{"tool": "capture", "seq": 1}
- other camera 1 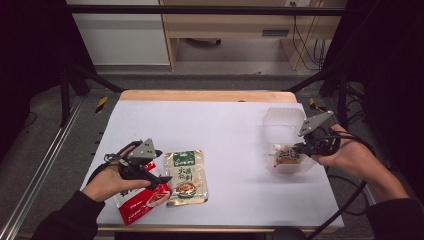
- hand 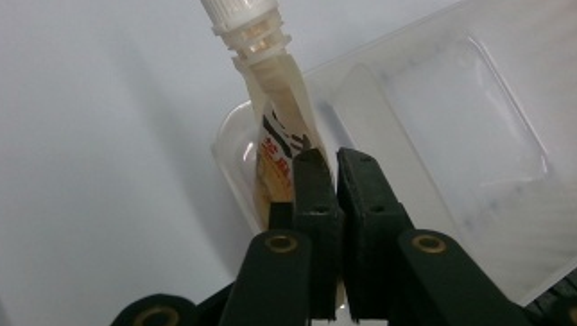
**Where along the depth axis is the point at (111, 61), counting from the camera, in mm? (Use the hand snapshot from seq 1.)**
246

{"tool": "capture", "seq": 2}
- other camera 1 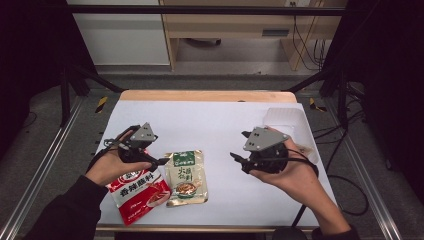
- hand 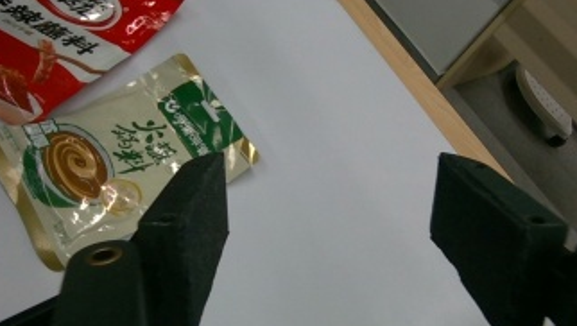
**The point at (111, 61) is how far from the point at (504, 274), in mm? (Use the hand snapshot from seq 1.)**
286

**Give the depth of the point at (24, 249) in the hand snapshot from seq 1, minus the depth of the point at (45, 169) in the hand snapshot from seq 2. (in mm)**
-56

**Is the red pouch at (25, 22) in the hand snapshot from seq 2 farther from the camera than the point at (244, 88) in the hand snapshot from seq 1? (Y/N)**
Y

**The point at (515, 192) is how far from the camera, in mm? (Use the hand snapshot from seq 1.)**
278

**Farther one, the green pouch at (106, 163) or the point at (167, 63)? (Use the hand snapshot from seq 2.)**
point at (167, 63)

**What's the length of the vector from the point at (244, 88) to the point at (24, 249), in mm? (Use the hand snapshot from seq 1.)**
159

